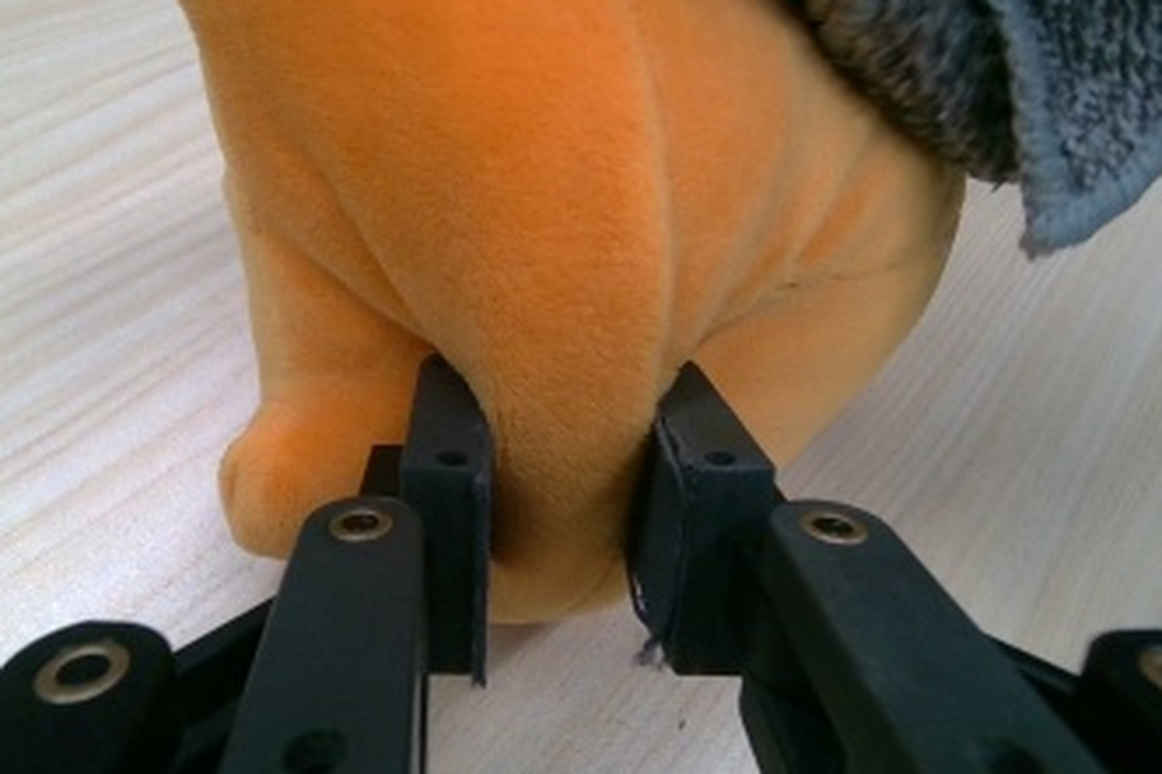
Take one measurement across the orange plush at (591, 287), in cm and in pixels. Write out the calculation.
True size: about 9.2 cm
Edge pixels: (250, 287), (929, 287)
Size in pixels = 929 - 250 = 679 px
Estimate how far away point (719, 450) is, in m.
0.07
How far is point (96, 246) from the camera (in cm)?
18.3
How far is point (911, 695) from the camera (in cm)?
4.9
